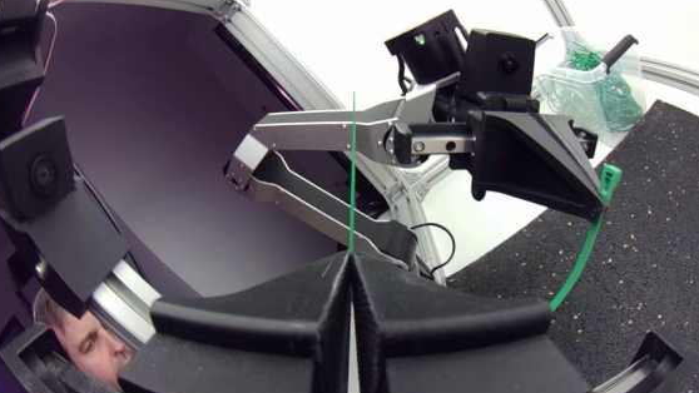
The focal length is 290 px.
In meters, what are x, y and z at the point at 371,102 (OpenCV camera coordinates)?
(0.057, -0.249, 0.720)

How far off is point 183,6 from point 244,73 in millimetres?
2292

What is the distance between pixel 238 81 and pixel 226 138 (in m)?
0.896

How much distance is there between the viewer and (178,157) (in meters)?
1.475

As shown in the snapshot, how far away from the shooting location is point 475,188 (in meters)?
0.164

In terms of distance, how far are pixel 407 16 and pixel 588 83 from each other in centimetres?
47.6

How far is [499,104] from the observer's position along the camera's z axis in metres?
0.159

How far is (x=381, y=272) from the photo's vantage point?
3.01 inches

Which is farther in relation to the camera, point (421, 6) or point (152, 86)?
point (152, 86)

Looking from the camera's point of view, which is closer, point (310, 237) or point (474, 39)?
point (474, 39)

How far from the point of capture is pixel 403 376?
0.122ft

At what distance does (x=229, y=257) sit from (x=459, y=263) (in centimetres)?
127.0

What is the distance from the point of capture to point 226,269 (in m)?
1.354

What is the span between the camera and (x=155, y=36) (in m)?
1.682

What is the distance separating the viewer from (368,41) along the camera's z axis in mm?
649

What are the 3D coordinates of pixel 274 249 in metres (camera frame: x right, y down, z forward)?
(-0.463, 0.334, 1.713)

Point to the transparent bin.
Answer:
[591, 71]

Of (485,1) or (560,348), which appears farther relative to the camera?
(485,1)
